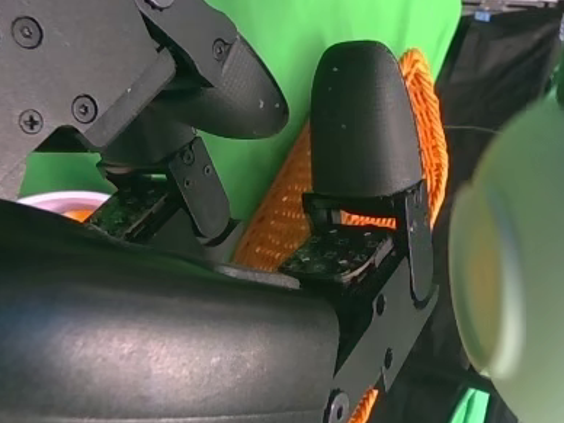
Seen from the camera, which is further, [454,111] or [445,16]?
[454,111]

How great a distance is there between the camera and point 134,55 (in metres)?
0.108

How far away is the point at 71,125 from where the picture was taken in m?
0.099

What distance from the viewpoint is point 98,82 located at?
0.102 meters

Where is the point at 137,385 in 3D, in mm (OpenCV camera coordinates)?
(-18, 22, 75)

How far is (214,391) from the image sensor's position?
8.4 cm

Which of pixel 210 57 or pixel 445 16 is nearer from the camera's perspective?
pixel 210 57

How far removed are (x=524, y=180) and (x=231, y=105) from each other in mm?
141

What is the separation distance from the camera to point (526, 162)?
224 mm

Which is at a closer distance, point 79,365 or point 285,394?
point 79,365

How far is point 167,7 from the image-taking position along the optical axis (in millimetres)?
113

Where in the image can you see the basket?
(422, 137)

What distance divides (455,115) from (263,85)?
3.410 feet

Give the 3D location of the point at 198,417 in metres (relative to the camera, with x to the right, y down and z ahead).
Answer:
(-0.011, 0.029, 0.082)

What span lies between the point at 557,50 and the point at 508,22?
0.412 ft

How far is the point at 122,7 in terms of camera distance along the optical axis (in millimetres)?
105

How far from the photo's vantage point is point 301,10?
17.08 inches
